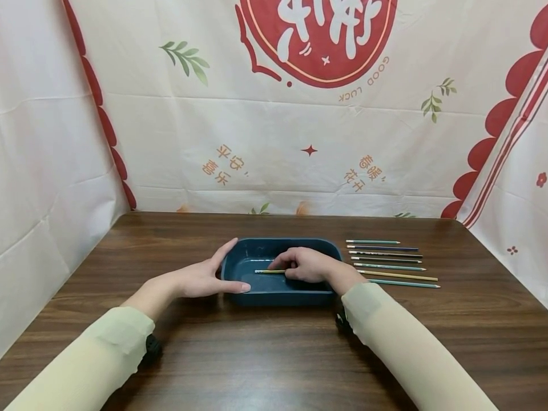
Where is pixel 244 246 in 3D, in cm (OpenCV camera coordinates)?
(-6.5, 10.0, 60.6)

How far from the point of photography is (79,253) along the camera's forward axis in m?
0.666

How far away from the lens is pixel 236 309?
20.91 inches

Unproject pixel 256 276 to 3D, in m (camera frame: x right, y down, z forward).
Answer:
(-0.038, 0.173, 0.600)

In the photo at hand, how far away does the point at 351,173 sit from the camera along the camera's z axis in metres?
0.745

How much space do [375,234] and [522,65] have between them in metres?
0.550

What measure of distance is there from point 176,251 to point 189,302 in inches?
7.05

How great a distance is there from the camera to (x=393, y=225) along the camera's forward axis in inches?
30.89

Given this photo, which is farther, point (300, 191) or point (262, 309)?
point (300, 191)

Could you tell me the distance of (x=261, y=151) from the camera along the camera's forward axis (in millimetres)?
696

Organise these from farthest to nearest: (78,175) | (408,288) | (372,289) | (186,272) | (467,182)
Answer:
(467,182) > (78,175) > (408,288) > (186,272) > (372,289)

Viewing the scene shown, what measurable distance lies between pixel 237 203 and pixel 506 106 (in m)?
0.746

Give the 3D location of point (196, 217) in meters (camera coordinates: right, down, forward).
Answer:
(-0.221, 0.037, 0.807)

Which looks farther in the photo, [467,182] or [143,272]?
[467,182]

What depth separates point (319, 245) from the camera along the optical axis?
0.588 m

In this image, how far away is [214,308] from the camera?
1.741 feet

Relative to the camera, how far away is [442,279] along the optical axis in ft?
1.946

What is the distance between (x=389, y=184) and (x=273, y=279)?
447 mm

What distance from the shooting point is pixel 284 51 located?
0.558m

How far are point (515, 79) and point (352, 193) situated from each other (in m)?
0.479

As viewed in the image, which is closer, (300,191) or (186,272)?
(186,272)

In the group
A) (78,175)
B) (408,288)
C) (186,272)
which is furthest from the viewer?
(78,175)

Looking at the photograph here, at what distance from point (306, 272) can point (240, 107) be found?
42.8 cm
